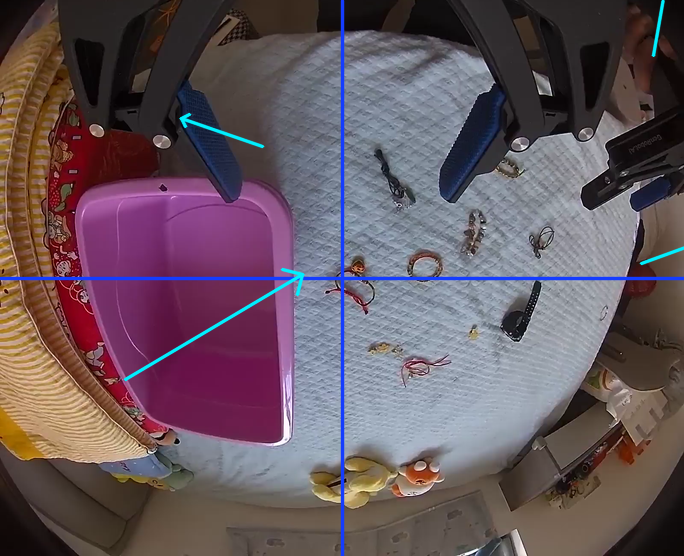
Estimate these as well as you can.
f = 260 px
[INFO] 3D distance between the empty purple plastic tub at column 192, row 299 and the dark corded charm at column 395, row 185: 0.39 metres
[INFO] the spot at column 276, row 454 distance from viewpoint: 0.60 metres
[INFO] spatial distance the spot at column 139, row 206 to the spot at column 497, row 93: 0.40 metres
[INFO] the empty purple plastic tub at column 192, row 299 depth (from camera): 0.42 metres
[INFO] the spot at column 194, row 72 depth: 0.28 metres
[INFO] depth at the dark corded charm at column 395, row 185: 0.37 metres
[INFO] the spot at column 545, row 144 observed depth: 0.34 metres
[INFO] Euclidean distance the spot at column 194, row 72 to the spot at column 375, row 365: 0.62 metres
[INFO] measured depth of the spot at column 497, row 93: 0.05 metres
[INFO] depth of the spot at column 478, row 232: 0.40 metres
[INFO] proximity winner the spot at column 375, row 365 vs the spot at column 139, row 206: the spot at column 139, row 206
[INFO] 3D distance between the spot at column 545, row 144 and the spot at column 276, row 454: 1.00 metres
